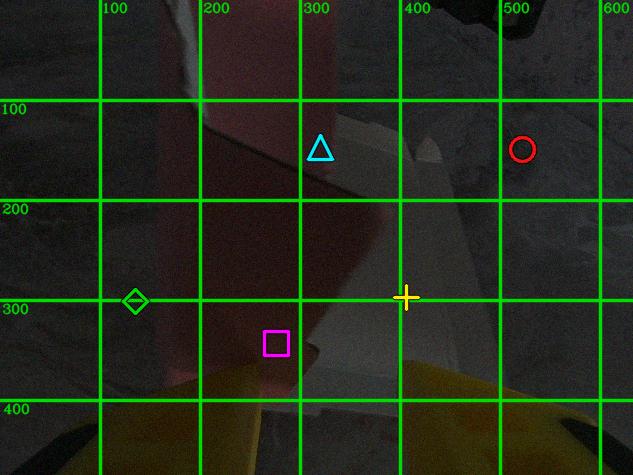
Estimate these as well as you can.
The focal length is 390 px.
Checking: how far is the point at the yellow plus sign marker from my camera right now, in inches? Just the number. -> 9.3
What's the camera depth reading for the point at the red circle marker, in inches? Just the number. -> 15.6
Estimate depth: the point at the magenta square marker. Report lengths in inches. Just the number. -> 3.3
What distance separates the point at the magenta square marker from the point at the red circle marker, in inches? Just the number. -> 15.7
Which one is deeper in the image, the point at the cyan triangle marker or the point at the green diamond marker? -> point at the green diamond marker
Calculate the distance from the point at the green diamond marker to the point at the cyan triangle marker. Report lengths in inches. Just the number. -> 6.1
